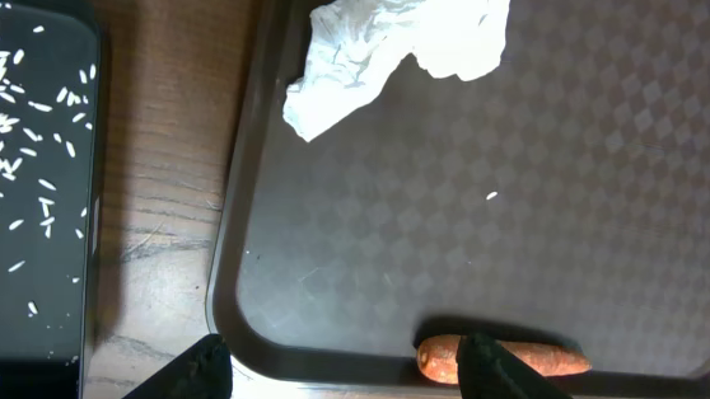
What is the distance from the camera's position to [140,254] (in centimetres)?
19.6

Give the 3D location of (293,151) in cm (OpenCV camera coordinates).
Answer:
(-3.1, -2.4, 20.7)

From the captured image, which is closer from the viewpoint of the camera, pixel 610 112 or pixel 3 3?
pixel 3 3

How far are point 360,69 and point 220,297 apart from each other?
132mm

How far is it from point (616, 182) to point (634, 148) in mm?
24

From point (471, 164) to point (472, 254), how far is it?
0.176 feet

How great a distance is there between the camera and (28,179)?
17.4 centimetres

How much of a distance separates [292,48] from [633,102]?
21.2 centimetres

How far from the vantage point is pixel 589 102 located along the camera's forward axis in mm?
252

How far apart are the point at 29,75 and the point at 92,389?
0.498 feet

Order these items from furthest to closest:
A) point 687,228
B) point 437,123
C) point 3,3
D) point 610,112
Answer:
point 687,228
point 610,112
point 437,123
point 3,3

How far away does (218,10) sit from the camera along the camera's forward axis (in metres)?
0.188

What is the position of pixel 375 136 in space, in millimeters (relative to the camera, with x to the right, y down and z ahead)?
(11, -33, 218)

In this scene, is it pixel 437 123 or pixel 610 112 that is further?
pixel 610 112

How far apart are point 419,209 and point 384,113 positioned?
0.056 m

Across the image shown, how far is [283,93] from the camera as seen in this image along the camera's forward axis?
200 mm

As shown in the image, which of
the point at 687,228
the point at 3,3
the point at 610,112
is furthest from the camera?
the point at 687,228

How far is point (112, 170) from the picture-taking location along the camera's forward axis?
18.7 cm

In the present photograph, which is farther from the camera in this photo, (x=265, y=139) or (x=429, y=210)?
(x=429, y=210)

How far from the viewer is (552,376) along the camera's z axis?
275 mm

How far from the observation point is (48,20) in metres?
0.167

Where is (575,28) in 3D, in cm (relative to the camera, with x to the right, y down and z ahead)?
(12.6, -9.8, 24.1)

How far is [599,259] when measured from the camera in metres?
0.275
